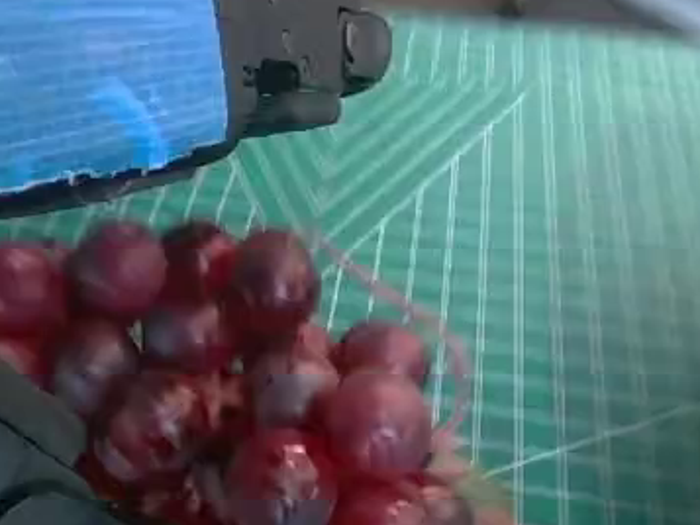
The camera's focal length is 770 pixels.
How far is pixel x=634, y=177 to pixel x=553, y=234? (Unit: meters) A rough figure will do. 0.04 m.
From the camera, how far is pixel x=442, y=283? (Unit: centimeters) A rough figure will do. 22 cm.
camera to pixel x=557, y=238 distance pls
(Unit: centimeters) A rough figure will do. 24 cm.
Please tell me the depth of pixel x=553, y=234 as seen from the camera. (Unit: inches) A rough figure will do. 9 in.
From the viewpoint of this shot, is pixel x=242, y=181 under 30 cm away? Yes.
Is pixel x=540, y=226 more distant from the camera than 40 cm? No.
